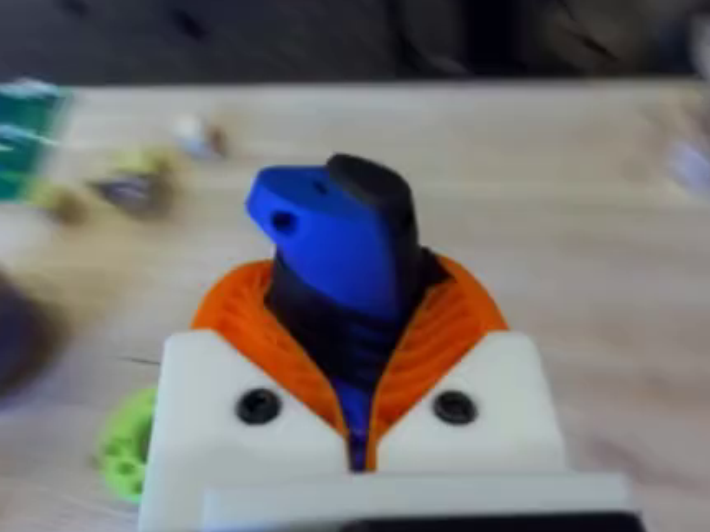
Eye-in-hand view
nearer the camera? the surface at column 419, row 178 or the surface at column 429, row 50
a) the surface at column 429, row 50 b) the surface at column 419, row 178
b
Does the surface at column 511, row 267 fall at a range of less than 120 centimetres from the camera?
a) No b) Yes
b
Is the surface at column 46, row 5 out past 100 centimetres from the camera?
a) No b) Yes
b
